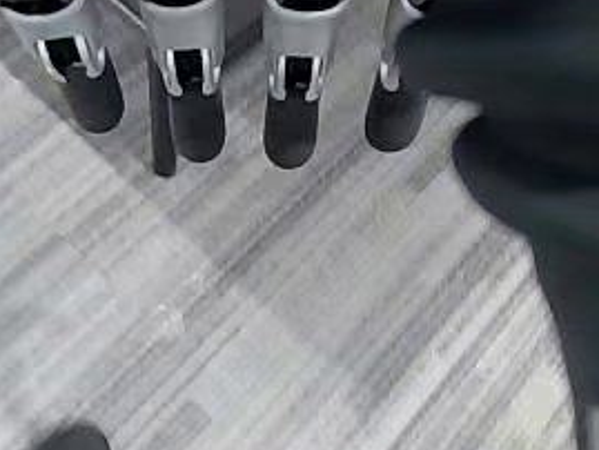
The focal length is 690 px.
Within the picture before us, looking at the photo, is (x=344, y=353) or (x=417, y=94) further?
(x=344, y=353)

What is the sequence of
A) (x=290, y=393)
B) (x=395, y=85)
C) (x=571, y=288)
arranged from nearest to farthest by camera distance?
(x=571, y=288)
(x=395, y=85)
(x=290, y=393)

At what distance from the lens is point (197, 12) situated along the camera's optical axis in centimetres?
15.9

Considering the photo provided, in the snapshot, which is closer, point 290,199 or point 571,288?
point 571,288

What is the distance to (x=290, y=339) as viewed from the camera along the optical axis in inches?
26.14

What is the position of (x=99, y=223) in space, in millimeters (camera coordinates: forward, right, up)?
(667, -197, 1)

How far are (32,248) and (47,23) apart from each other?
55.0 centimetres

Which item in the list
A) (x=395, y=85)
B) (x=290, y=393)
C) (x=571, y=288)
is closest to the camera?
(x=571, y=288)

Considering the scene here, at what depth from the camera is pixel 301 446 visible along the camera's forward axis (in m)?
0.629

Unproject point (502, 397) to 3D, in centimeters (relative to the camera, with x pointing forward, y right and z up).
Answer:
(68.7, 19.6, -16.9)

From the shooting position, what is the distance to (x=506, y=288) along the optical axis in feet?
2.400

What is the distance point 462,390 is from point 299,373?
161 mm

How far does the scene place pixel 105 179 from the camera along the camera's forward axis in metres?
0.685

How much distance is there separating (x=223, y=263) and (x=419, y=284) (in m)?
0.202

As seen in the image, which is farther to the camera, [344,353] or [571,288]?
[344,353]

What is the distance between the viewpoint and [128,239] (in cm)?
66.8

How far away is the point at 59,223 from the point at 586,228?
644 mm

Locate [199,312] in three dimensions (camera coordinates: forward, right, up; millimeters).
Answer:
(656, -97, -85)

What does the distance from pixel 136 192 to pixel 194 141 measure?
18.68 inches

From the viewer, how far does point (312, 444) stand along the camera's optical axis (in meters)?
0.632

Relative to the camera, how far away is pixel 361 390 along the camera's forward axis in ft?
2.166

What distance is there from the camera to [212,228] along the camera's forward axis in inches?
27.13

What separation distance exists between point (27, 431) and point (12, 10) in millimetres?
540
